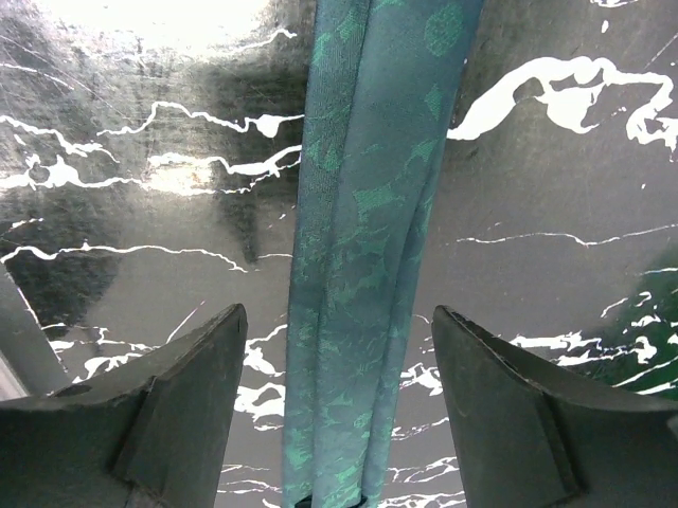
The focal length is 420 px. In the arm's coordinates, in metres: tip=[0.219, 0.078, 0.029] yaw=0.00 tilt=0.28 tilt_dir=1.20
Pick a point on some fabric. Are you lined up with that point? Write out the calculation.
Fabric: pixel (387, 64)
Spot straight below the gripper: (336, 301)
Error right in the picture ~ 0.015 m
Error up in the picture ~ 0.080 m
Picture right, in the arm's axes = (cos(yaw), sin(yaw)) = (cos(0.00), sin(0.00)) = (1.000, 0.000)
Picture up, in the arm's axes = (-sin(yaw), cos(yaw)) = (0.000, 1.000)
Move = error right * picture right + error up * picture up = 0.015 * (1.000, 0.000) + 0.080 * (0.000, 1.000) = (0.015, 0.080) m
New position = tip + move = (0.219, 0.078) + (0.015, 0.080) = (0.234, 0.158) m
Length of the move = sqrt(0.015**2 + 0.080**2) = 0.081 m
Lined up (within 0.02 m)? 0.081 >= 0.02, so no
